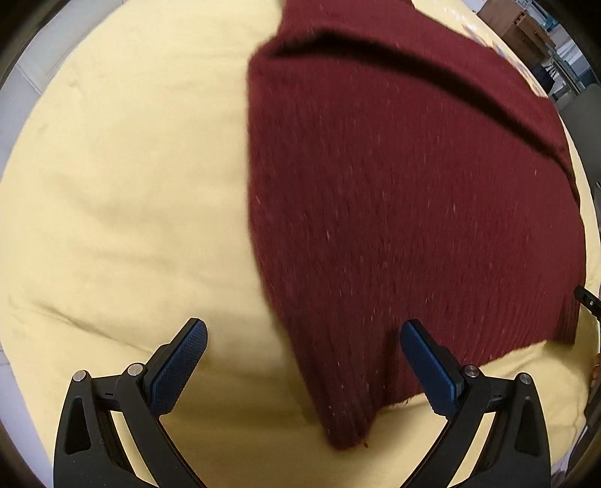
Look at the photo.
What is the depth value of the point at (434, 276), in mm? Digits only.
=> 118
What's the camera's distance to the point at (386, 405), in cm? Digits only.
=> 10.5
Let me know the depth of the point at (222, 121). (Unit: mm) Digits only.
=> 120
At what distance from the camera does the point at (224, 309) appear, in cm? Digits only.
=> 10.5
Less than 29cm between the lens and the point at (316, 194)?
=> Yes.
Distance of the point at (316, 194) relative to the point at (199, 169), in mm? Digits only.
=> 68
